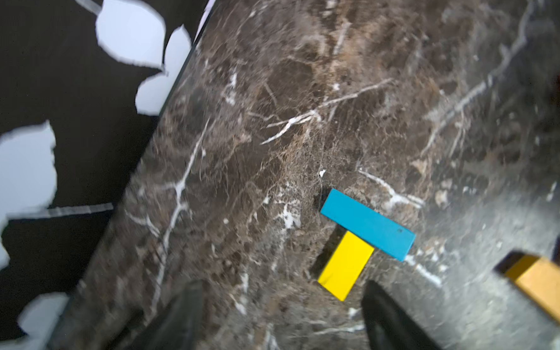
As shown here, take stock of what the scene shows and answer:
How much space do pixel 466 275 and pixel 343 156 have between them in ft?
0.515

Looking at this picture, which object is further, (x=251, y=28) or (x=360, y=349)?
(x=251, y=28)

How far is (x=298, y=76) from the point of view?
274 mm

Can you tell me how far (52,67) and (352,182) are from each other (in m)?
0.345

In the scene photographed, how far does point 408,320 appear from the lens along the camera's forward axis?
0.071 metres

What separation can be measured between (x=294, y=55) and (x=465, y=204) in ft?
0.819

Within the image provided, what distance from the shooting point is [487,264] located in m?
0.204

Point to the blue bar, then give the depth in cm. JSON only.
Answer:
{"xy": [368, 223], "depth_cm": 22.1}

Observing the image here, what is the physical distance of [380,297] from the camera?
8.1 centimetres

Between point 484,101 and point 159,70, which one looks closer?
point 484,101

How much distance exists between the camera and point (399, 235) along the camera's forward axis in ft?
0.697

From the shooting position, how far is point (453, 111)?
0.224m

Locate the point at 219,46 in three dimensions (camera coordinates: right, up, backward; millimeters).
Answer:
(-91, 180, -312)

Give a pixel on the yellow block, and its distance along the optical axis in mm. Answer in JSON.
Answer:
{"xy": [345, 265], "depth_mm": 222}

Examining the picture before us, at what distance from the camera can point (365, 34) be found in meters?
0.257

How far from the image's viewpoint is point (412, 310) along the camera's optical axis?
0.216 metres

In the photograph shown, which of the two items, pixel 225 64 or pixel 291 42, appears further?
pixel 225 64

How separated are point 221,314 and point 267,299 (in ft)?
0.210

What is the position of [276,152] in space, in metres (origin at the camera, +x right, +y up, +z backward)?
(-0.005, 0.028, -0.271)
